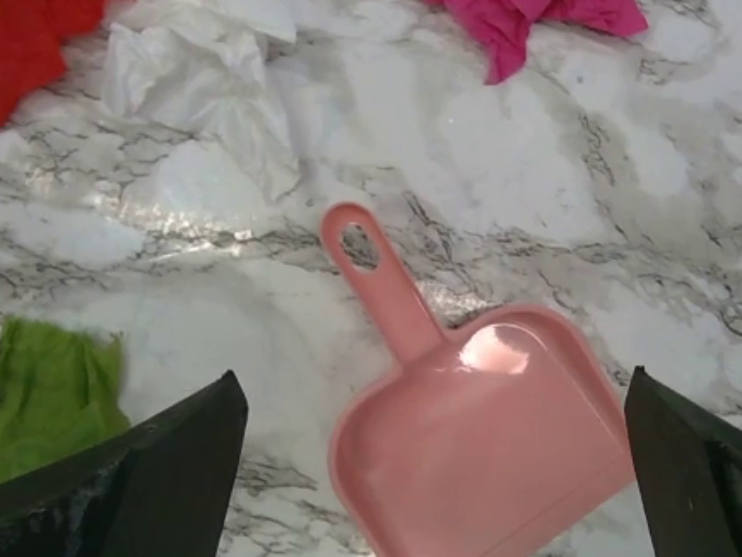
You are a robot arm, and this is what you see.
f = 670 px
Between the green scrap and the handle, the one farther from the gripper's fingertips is the green scrap.
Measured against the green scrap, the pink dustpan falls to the right in the image.
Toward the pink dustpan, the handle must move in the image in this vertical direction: down.
